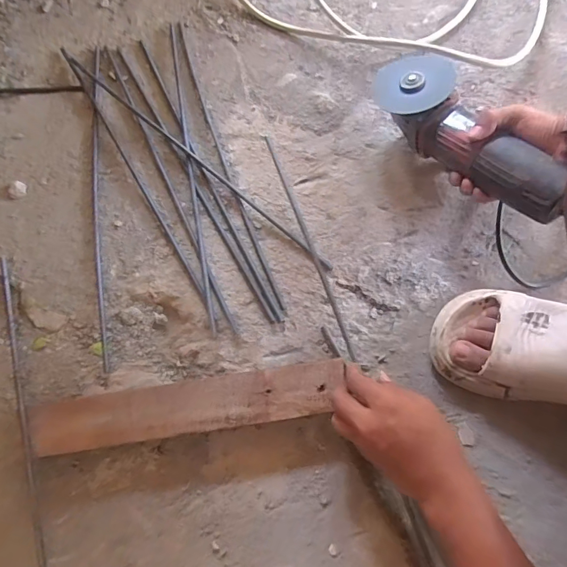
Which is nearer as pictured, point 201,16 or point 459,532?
point 459,532

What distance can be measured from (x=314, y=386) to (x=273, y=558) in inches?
7.52

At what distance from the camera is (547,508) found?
45.1cm

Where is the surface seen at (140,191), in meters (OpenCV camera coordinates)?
(-0.193, -0.124, 0.561)

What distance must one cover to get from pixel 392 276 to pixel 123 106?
442mm

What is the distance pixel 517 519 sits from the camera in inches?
17.76

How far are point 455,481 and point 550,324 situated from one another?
0.208 m

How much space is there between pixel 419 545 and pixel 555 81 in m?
0.616

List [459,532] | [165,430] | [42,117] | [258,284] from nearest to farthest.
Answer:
[459,532], [165,430], [258,284], [42,117]

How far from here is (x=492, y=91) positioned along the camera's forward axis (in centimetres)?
57.7

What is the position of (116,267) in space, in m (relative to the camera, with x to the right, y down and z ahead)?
(-0.215, -0.020, 0.534)

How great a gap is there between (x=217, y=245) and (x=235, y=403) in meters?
0.204

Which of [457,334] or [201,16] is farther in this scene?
[201,16]

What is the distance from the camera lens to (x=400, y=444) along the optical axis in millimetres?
364

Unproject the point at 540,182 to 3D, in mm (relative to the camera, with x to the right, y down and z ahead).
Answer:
(263, -104, 425)

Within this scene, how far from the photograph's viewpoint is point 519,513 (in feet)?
1.482

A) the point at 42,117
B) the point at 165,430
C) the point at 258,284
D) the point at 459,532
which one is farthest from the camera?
the point at 42,117

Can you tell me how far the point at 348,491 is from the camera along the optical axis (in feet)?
1.518

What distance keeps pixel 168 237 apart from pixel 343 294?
23.9 cm

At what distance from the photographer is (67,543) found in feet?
1.506

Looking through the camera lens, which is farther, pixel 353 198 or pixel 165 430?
pixel 353 198

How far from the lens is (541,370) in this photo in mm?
434

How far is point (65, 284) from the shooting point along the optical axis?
1.749 ft
